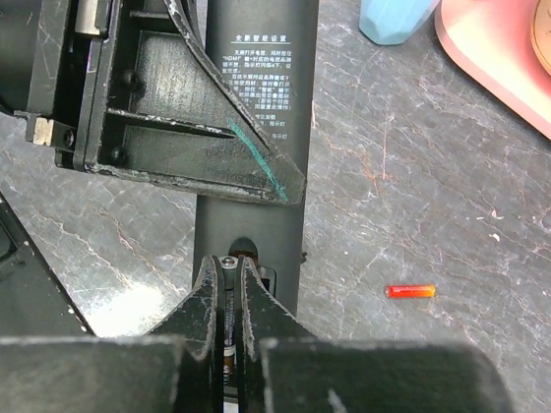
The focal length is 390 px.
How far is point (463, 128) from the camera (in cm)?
42.3
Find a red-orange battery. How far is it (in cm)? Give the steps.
Pixel: (411, 291)
Edges: (386, 291), (435, 291)
Span in pixels = 435 - 386 = 49 px
Actual span ≈ 4.5 cm
Depth = focal length × actual span / span in pixels = 390 × 4.5 / 49 = 35.8 cm
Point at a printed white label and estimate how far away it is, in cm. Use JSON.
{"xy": [262, 82], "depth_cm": 15.4}
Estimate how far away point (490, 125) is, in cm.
42.7
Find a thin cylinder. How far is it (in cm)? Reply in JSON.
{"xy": [229, 266], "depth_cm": 14.3}
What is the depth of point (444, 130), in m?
0.420
